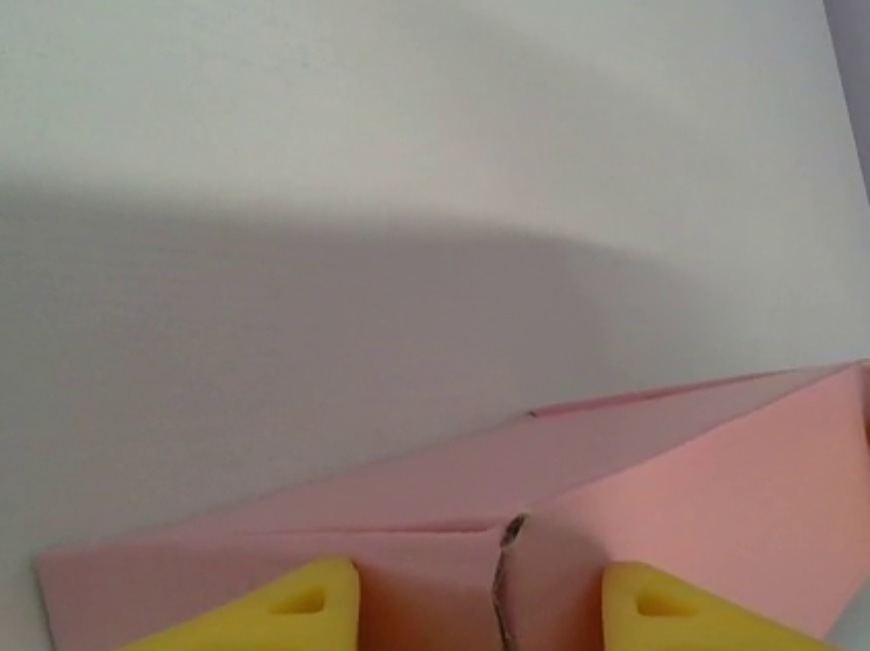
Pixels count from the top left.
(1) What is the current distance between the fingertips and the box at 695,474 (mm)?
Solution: approximately 46 millimetres
